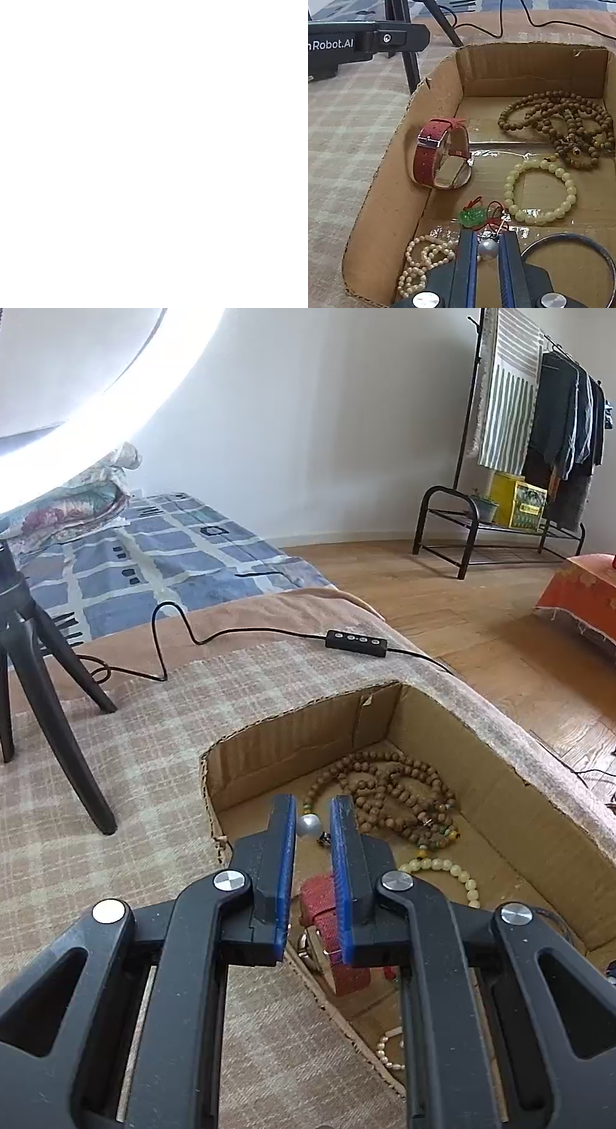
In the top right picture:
Need to know the nearer one: the shallow open brown cardboard box seen at <532, 73> or the point at <524, 307>.
Answer:
the point at <524, 307>
Find the depth of the red-strapped wristwatch seen at <441, 156>.
Answer:
243mm
Which is the closer of the two, the point at <475, 159> or the point at <490, 304>?
Answer:
the point at <490, 304>
How far away does the point at <334, 269> sit from the point where this was shot?
Answer:
230mm
Please report the distance between the lens and the point at <436, 87>.
Answer:
298mm
Depth estimate for the point at <488, 273>, please.
Answer:
203mm
If I'm looking through this camera, how far away is the point at <566, 26>?
Answer:
465mm
